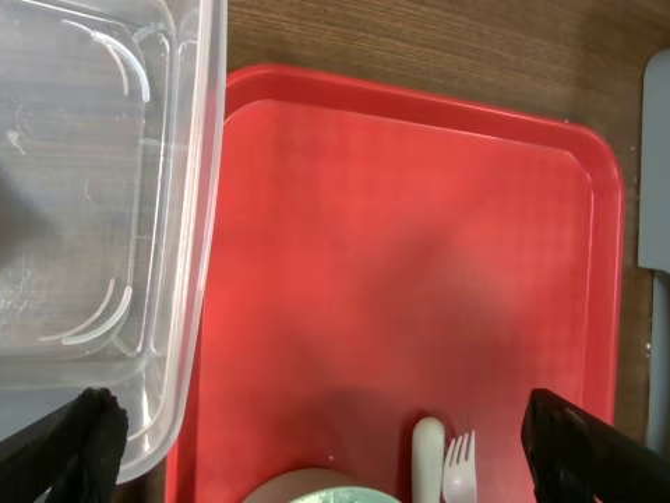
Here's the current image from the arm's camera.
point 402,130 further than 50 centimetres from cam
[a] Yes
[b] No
b
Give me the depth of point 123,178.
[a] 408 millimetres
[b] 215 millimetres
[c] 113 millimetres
b
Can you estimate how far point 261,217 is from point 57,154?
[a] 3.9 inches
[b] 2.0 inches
a
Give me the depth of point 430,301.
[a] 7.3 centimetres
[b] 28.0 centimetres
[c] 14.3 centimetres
b
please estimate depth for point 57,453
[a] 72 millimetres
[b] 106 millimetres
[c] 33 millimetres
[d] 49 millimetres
a
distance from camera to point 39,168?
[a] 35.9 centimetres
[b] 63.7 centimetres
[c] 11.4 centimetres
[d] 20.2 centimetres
d
